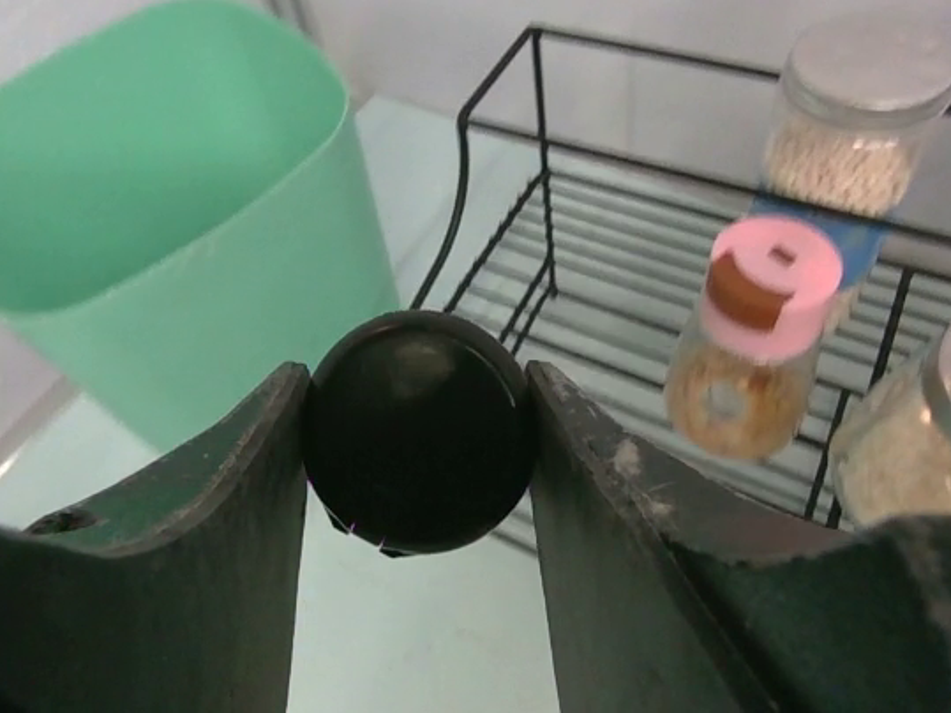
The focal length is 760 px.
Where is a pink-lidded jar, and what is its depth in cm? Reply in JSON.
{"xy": [741, 378], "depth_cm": 31.9}
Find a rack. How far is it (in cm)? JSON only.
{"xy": [579, 285], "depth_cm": 59.1}
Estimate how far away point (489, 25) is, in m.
0.63
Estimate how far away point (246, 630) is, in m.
0.09
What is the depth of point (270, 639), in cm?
10.2
